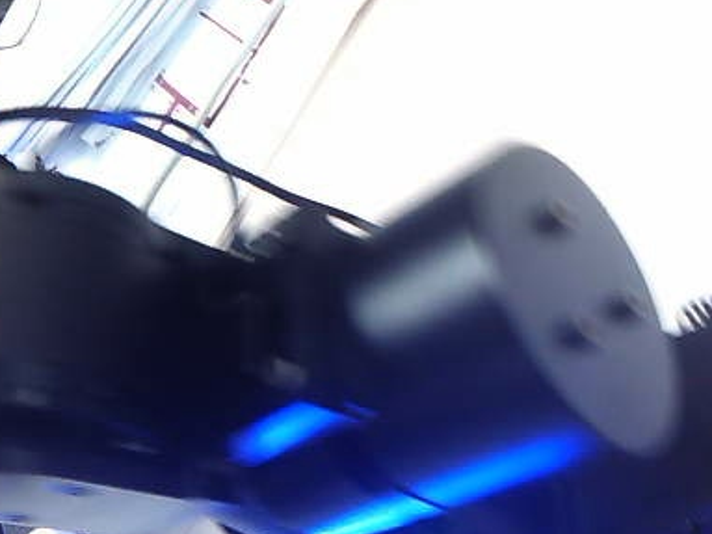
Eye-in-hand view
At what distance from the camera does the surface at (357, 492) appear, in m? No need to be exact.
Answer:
0.17 m
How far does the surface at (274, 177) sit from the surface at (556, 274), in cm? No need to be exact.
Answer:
42 cm
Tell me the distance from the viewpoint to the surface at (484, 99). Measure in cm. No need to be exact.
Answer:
47 cm
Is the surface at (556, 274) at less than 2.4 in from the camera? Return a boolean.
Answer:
false
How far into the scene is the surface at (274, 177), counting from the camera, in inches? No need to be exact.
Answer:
22 in
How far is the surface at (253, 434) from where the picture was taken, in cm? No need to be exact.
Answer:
16 cm
